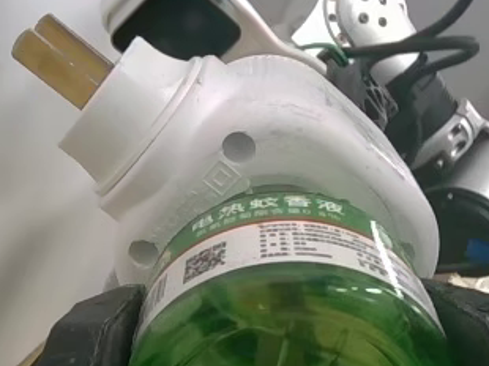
* **grip width for the white cap:** 1.2 cm
* **longest side of the white cap:** 2.5 cm
